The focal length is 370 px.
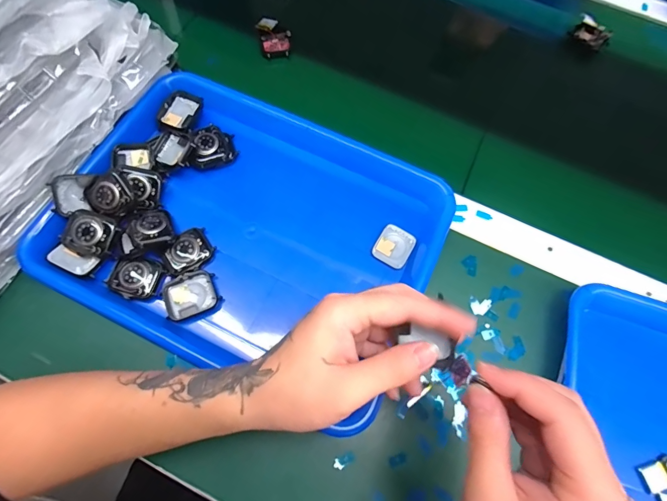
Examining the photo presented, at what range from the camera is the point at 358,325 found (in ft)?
0.72

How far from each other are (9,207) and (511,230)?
456mm

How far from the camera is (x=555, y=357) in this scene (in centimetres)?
34.1

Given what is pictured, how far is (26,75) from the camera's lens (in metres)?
0.29

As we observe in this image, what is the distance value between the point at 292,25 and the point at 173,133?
2.311 ft

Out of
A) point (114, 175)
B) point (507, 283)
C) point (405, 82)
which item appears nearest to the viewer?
point (114, 175)

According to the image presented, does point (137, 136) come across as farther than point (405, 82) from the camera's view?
No

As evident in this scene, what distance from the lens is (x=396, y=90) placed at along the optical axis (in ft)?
3.58

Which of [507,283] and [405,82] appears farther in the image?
[405,82]

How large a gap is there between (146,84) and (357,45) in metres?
0.78

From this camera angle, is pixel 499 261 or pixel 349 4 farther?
pixel 349 4

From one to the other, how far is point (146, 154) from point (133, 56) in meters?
0.09

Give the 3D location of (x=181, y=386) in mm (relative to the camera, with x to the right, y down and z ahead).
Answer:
(-96, 85, 232)

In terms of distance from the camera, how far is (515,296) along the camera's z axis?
36.0 cm

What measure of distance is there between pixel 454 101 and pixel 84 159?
102.5 cm

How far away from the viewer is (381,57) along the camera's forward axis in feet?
3.36

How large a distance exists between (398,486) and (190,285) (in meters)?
0.24

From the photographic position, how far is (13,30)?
0.894 feet

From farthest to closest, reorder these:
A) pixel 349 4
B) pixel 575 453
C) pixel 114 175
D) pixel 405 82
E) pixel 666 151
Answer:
1. pixel 666 151
2. pixel 405 82
3. pixel 349 4
4. pixel 114 175
5. pixel 575 453

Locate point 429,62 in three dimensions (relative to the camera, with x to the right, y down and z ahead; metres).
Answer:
(0.261, -0.517, 1.040)

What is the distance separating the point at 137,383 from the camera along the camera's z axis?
240 mm

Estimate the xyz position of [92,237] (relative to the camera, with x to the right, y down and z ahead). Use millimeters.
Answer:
(-211, -12, 320)

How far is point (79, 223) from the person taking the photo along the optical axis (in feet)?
1.06
